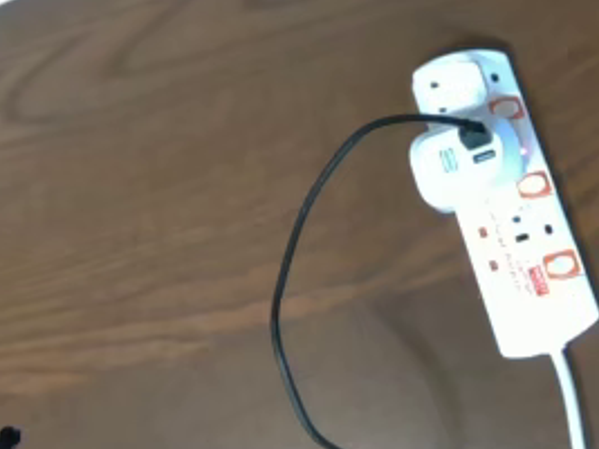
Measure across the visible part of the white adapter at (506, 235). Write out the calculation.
Physical span ≈ 20.9 cm
Edge pixels: (439, 57), (550, 353)
Apparent span = √((550 - 439)² + (353 - 57)²) = 316 px
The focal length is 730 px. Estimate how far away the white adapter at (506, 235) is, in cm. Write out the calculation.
Depth = focal length × physical span / apparent span = 730 × 20.9 / 316 = 48.3 cm
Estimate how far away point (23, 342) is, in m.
0.586
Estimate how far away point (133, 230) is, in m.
0.578
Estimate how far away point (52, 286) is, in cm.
58.8
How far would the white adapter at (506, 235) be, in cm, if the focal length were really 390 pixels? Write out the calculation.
Depth = focal length × physical span / apparent span = 390 × 20.9 / 316 = 25.8 cm
